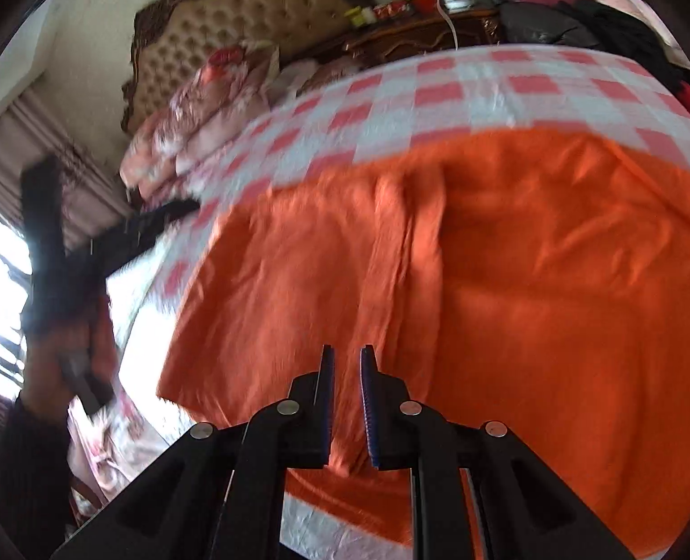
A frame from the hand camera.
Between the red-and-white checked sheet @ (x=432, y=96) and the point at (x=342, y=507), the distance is 0.360 m.
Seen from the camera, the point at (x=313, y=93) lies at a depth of 0.432 m.
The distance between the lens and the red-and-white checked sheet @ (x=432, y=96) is 0.247 m.
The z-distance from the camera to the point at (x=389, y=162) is 0.187 m.
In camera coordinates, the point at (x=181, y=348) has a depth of 0.205 m.
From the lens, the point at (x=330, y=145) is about 0.284 m away.
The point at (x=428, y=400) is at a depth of 0.116 m.
